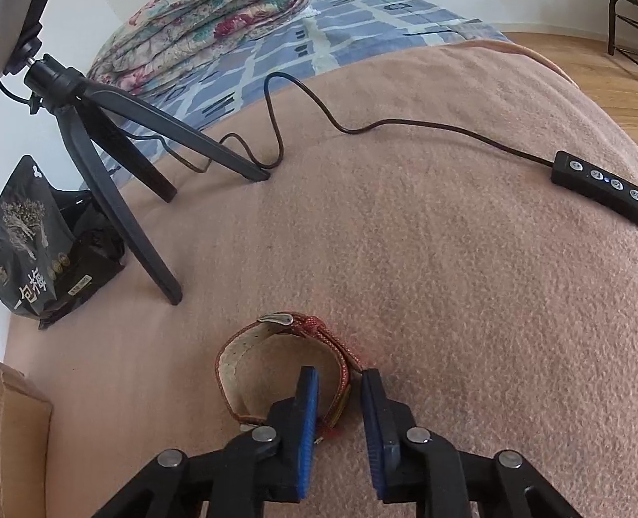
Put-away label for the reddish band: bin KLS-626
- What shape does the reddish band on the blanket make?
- A rounded loop
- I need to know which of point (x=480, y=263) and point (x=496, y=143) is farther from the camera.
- Point (x=496, y=143)
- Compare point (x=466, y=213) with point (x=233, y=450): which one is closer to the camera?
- Point (x=233, y=450)
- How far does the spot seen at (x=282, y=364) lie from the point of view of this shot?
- 136 mm
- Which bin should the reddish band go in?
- Bin KLS-626
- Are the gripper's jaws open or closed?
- The gripper's jaws are open.
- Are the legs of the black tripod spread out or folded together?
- The tripod's legs are spread out.
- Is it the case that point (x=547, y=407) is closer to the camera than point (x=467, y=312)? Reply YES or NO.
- YES
